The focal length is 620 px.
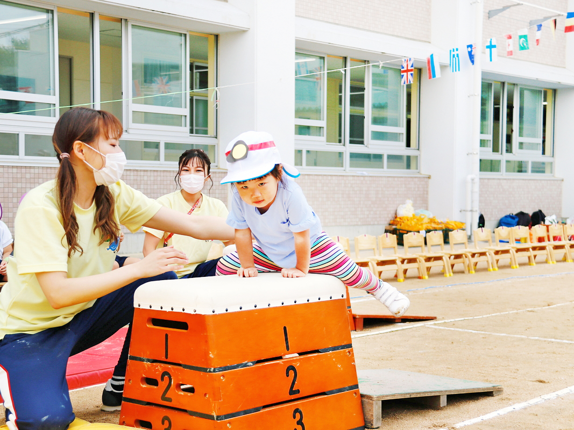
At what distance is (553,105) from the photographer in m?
19.4

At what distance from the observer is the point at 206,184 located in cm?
1144

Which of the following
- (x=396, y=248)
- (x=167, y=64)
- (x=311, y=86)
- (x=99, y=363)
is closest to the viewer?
(x=99, y=363)

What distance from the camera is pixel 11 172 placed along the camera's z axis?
9.51m

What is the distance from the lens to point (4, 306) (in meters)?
2.90

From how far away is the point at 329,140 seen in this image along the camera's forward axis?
14007 millimetres

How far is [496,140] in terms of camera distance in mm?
17384

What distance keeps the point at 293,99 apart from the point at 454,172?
519 cm

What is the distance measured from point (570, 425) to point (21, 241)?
9.21ft

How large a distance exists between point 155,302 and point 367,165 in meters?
12.2

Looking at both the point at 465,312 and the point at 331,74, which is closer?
the point at 465,312

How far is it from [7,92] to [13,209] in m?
1.81

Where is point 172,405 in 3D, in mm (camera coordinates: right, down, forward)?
(-504, 836, 2733)

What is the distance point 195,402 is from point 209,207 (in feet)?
8.40

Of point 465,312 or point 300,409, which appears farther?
point 465,312

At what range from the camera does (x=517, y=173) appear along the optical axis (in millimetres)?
18002

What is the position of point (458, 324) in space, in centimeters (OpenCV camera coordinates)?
(168, 108, 606)

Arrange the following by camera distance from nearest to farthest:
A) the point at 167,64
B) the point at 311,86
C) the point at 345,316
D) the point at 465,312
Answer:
the point at 345,316
the point at 465,312
the point at 167,64
the point at 311,86

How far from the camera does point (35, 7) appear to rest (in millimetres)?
9841

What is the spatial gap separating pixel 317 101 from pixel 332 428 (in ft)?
36.6

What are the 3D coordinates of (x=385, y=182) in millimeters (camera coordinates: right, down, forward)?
(2351, -777, 14799)

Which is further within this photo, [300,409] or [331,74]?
[331,74]

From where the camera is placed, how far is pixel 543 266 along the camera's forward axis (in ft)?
37.8
